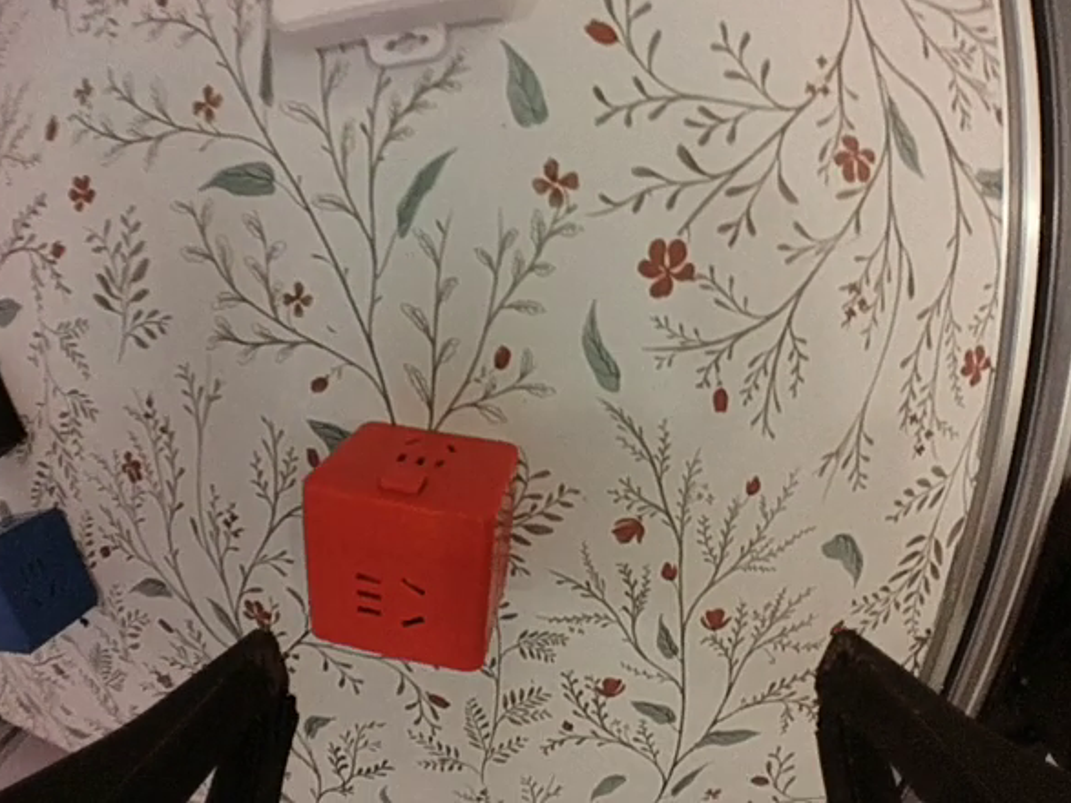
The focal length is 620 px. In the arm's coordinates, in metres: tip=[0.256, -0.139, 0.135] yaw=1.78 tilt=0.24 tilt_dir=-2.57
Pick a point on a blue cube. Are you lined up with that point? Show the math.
Blue cube: at (31, 579)
Where the gripper would land: (585, 427)
Gap right in the picture ≈ -0.269 m
Gap up in the picture ≈ -0.085 m
Picture right, in the arm's axes = (cos(yaw), sin(yaw)) = (cos(1.78), sin(1.78)) = (-0.208, 0.978)
Picture up, in the arm's axes = (-sin(yaw), cos(yaw)) = (-0.978, -0.208)
Move = gap right × picture right + gap up × picture up = -0.269 × (-0.208, 0.978) + (-0.085) × (-0.978, -0.208) = (0.139, -0.245) m
New position = tip + move = (0.256, -0.139) + (0.139, -0.245) = (0.395, -0.384) m
Length of the move = √(0.139² + (-0.245)²) = 0.282 m
Lined up (within 0.02 m)? 0.282 ≥ 0.02, so no
